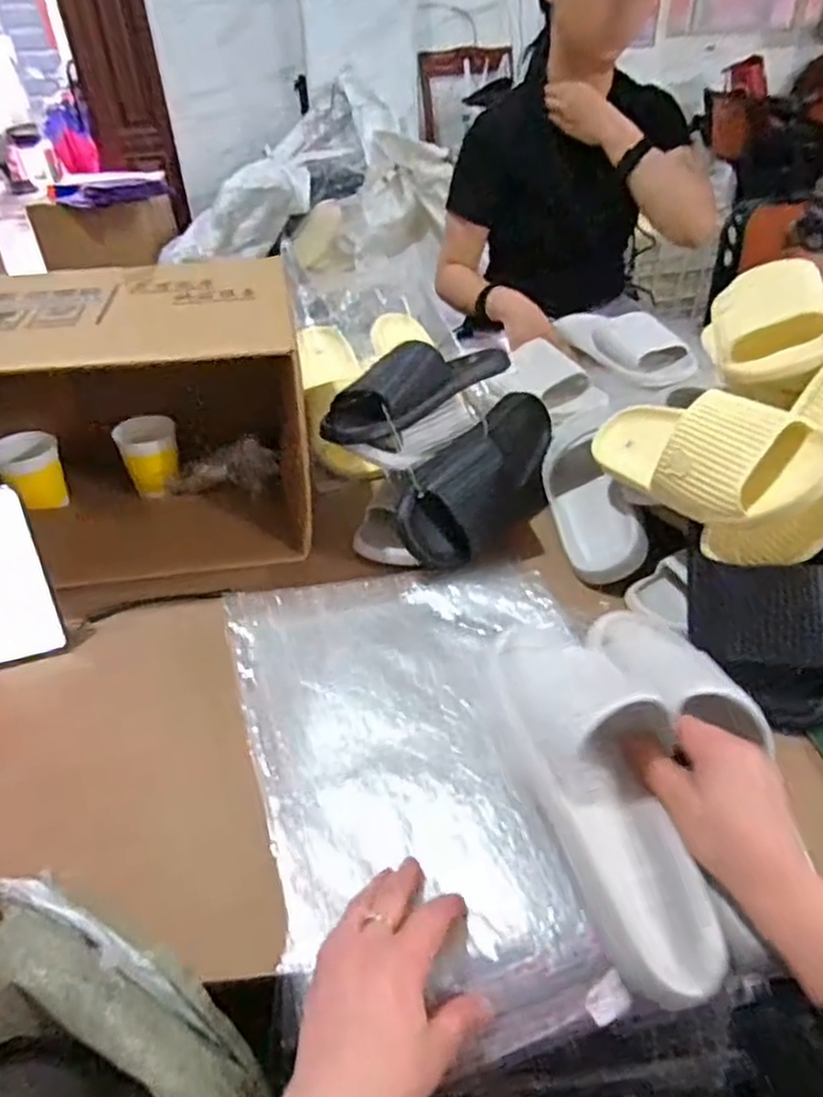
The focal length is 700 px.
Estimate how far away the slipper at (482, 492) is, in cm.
76.7
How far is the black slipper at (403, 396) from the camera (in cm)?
76.6
